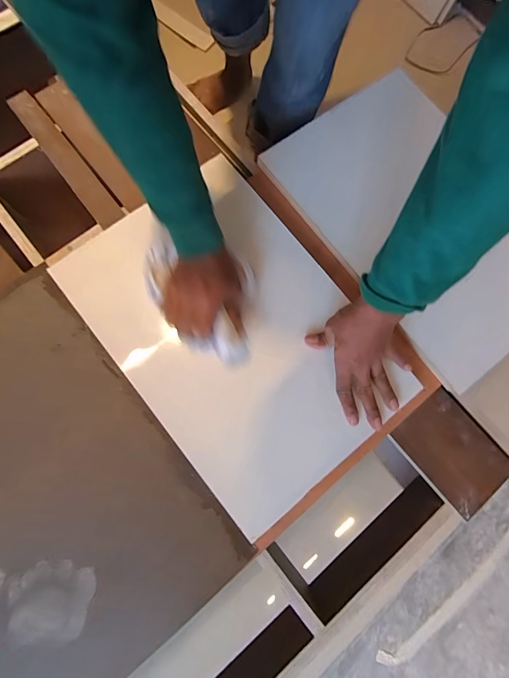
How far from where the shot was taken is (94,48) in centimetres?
26.6

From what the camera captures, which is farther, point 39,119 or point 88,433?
point 39,119

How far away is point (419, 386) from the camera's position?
50.1cm

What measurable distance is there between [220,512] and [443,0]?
1.49 meters

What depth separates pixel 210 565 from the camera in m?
0.45

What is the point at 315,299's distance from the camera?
527 millimetres

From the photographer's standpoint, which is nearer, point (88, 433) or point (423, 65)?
point (88, 433)

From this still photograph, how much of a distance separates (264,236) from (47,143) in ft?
1.40

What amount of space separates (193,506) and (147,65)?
52.0 centimetres

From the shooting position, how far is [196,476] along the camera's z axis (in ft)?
1.58

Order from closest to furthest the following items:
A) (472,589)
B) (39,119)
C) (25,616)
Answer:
1. (25,616)
2. (39,119)
3. (472,589)

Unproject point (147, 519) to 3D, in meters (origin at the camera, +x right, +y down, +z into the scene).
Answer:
(-0.150, 0.252, 0.467)

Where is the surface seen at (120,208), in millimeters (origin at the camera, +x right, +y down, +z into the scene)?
(-238, -231, 592)

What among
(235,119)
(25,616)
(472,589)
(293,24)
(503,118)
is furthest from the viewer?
(235,119)

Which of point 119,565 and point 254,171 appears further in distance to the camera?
point 254,171

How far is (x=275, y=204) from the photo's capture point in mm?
562

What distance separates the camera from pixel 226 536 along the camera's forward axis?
18.34 inches

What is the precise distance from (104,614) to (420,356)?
57.3 cm

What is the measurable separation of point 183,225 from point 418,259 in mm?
273

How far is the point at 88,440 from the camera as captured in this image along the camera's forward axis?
19.22 inches

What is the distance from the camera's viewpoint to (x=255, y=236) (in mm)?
557

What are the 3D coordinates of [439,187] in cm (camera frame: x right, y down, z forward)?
(14.2, -11.7, 25.6)

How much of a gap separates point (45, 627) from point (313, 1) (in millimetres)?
881
